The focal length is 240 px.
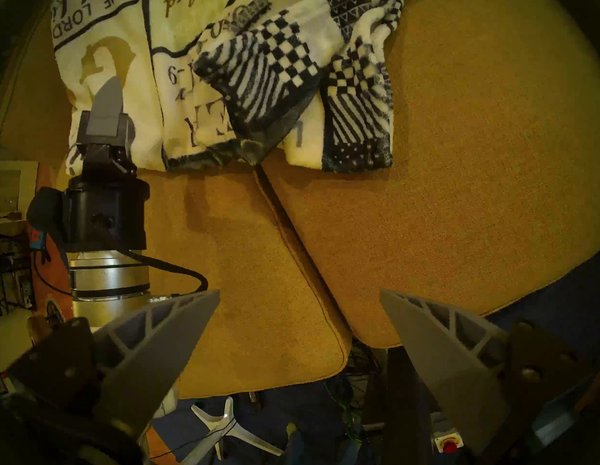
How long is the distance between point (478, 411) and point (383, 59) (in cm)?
25.4

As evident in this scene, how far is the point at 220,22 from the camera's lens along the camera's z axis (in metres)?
0.227

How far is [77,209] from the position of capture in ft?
0.569

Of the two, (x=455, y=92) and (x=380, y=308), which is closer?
(x=455, y=92)

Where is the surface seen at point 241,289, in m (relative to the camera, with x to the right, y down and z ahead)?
(-0.087, 0.085, 0.346)

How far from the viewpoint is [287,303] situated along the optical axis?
13.46 inches

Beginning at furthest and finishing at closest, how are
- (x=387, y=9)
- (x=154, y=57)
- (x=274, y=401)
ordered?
(x=274, y=401)
(x=154, y=57)
(x=387, y=9)

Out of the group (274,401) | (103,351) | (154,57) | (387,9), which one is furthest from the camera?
(274,401)

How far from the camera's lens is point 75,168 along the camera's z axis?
1.126 ft

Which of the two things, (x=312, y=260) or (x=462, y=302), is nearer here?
(x=462, y=302)

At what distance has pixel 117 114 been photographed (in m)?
0.168

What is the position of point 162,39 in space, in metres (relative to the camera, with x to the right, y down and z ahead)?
(-0.205, -0.287, 0.288)

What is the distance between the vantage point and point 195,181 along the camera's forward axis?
1.118 feet

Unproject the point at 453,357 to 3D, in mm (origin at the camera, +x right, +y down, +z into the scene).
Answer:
(44, 36, 61)

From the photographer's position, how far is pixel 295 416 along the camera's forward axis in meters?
1.079

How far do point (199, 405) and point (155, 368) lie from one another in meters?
1.757

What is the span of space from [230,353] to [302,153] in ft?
1.077

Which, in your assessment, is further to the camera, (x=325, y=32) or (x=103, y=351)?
(x=325, y=32)

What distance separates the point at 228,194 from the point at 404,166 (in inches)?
9.26

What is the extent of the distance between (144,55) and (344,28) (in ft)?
1.020

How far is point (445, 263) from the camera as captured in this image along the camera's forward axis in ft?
0.815

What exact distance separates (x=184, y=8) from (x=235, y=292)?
1.413 ft

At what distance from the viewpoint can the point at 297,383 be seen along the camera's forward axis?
14.93 inches
